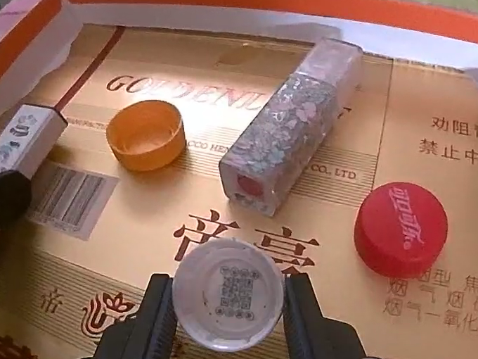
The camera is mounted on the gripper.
Question: If the picture were rotated 90 degrees to the left, would the QR code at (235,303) sit below or above the orange cap at (145,135)?
A) below
B) above
Answer: B)

Question: Suppose each object is pasted where the other one was. Is the orange cap at (145,135) now to the right or left of the QR code?
A) left
B) right
Answer: B)

Question: If the true camera distance of the QR code were mistakenly recorded as the distance of the orange cap at (145,135), would the recorded value for the orange cap at (145,135) be too high or too low?
A) too low
B) too high
Answer: A)

